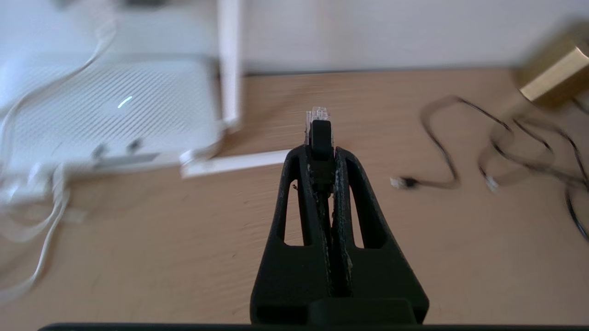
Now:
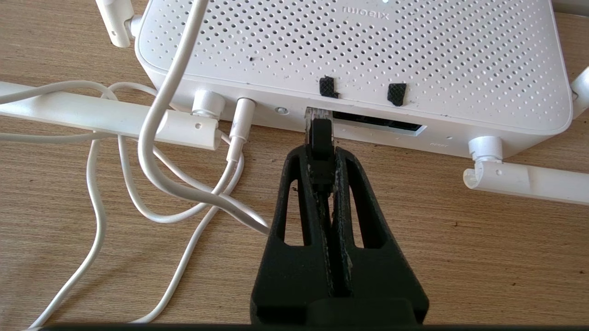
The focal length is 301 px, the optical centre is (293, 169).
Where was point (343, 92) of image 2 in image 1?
[110, 149]
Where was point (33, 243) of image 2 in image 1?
out of view
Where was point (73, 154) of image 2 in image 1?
out of view
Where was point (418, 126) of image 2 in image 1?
[157, 154]
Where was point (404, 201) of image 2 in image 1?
[167, 190]
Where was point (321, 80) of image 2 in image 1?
[97, 145]
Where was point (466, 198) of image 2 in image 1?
[199, 181]
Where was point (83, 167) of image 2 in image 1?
out of view
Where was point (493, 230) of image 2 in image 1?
[212, 192]
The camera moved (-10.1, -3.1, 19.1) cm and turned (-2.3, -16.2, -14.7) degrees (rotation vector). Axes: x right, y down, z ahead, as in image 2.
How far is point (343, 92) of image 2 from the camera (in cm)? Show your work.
Same point in image 1: (110, 149)
Lens distortion: small
Corrected for the turn = (110, 149) rotated by (2.3, 16.2, 14.7) degrees = (221, 109)
Disparity in x = 221 - 343 = -122 px
Pixels from centre = 221 - 293 = -72 px
Depth = (focal length × move right - pixels from centre × move ahead) / disparity = (301 × (-10.1) - (-72) × 19.1) / (-122) = (-3040.1 - (-1375.2)) / (-122) = -1664.9 / (-122) = 13.6 cm
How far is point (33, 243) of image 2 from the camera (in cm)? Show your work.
Same point in image 1: out of view, so can't triangulate
Depth by eye ≈ 14.3 cm
